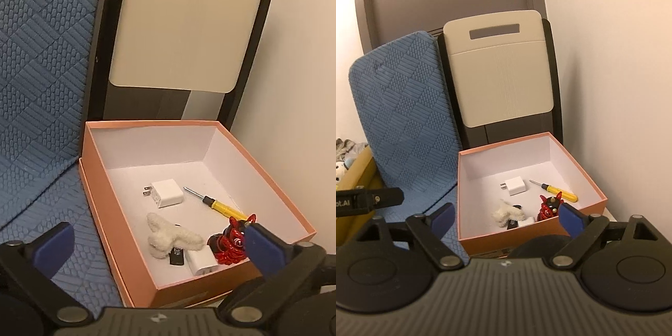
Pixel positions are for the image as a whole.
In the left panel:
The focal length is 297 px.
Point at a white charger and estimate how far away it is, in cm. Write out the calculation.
Pixel: (167, 192)
Edge pixels: (151, 196), (181, 189)
Span in the image = √((181 - 151)² + (196 - 189)²) = 31 px
Physical span ≈ 6.4 cm
Distance = focal length · physical span / span in the image = 297 · 6.4 / 31 = 61.3 cm
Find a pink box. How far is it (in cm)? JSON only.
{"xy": [278, 194], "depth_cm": 52.2}
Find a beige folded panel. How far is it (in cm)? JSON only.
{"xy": [185, 21], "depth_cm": 54.2}
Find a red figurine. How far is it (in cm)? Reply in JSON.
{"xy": [229, 244], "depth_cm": 50.0}
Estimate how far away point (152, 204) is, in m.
0.592
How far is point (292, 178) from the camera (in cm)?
70.6
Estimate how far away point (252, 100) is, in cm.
78.5
